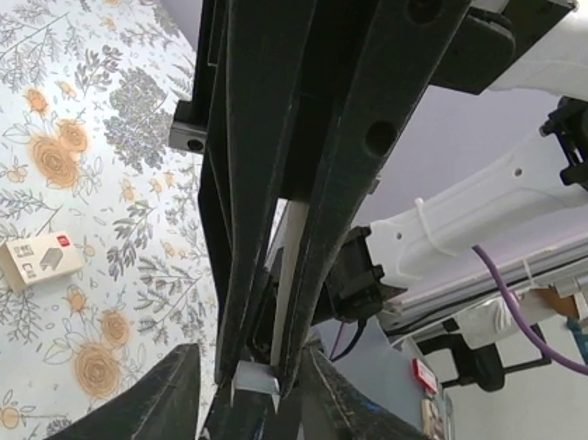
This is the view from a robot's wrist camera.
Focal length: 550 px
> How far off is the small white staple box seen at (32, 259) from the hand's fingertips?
Roughly 261 mm.
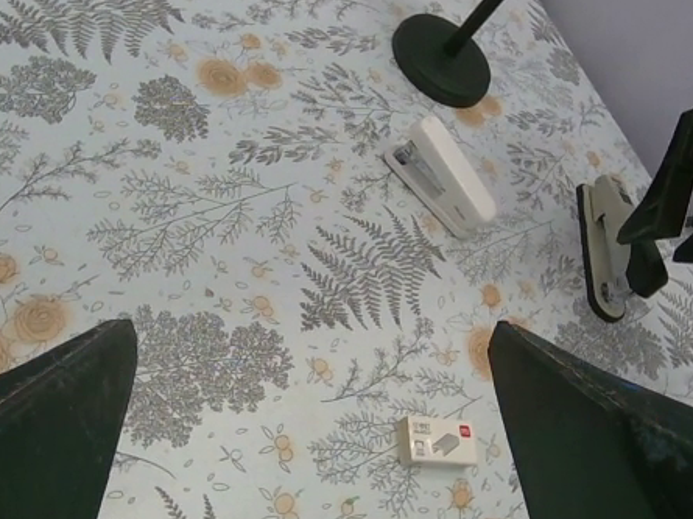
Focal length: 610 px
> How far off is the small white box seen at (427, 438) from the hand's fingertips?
Roughly 294 mm.
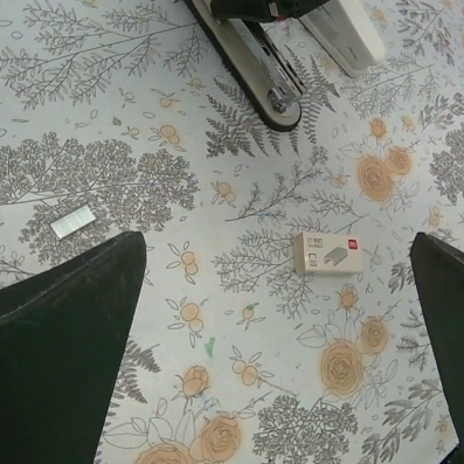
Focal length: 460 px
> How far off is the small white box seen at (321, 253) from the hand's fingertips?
Roughly 211 mm.
